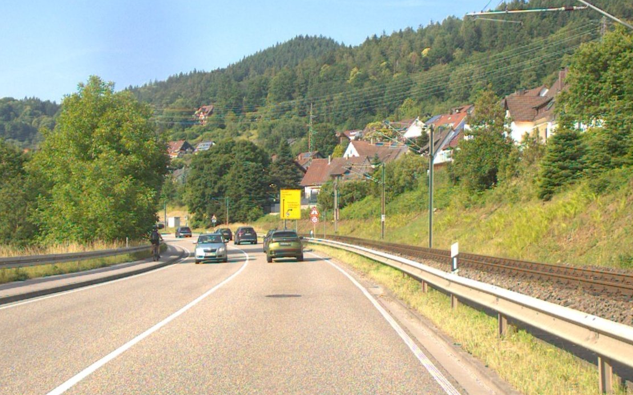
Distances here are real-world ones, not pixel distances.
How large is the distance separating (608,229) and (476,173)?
35424mm

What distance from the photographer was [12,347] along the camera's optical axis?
1158cm

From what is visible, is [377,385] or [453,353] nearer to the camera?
[377,385]

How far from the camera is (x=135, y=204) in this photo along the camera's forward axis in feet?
164

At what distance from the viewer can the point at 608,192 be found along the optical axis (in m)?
42.0

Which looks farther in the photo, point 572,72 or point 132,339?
point 572,72

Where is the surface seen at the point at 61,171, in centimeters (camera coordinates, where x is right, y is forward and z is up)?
(-1403, 5061, 134)

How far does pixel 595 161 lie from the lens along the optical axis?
44056mm

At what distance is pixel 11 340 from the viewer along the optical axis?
1237 cm

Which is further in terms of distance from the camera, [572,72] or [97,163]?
[572,72]

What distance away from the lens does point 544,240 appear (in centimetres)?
4230

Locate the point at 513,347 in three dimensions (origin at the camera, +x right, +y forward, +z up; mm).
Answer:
(2274, 10640, -1658)

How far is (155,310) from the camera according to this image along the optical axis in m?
17.4

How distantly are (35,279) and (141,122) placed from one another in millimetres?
33788

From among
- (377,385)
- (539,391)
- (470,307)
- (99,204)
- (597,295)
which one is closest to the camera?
(539,391)

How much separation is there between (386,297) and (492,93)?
52.5 metres

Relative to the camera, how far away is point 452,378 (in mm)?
9323

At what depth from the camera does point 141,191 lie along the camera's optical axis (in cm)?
5202

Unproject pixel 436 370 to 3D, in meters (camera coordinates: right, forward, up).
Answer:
(1.30, 9.88, -1.77)

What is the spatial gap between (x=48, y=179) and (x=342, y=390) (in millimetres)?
54550

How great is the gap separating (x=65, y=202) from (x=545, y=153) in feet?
87.4

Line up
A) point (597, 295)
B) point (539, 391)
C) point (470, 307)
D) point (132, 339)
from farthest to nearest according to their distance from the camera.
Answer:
1. point (470, 307)
2. point (597, 295)
3. point (132, 339)
4. point (539, 391)

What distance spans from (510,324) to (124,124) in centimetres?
4876
